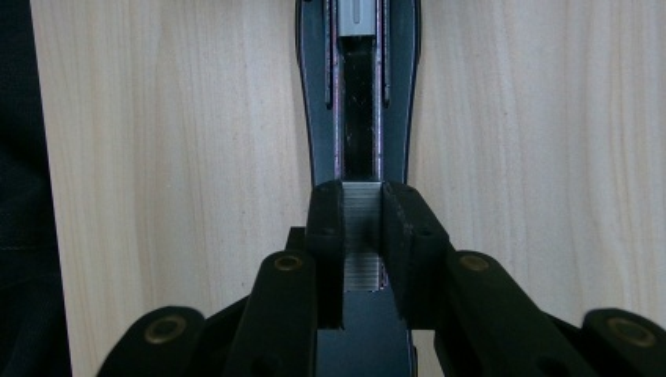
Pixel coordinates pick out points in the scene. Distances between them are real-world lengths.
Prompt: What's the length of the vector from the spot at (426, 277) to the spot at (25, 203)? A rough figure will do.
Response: 0.24 m.

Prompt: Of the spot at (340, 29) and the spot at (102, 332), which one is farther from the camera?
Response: The spot at (102, 332).

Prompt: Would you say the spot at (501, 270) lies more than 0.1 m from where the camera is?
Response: No.

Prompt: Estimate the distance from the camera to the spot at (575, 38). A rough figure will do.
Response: 0.15 m.

